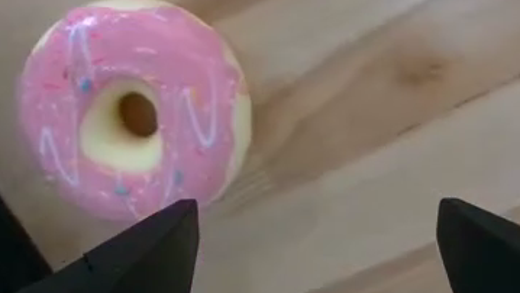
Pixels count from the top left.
Question: To line up sideways with the pink-iced doughnut, should the gripper move to the left or to the right?
Answer: left

Question: Would moving the gripper ahead by 9 centimeters leave its fingertips short of the pink-iced doughnut? Return a boolean.
Answer: false

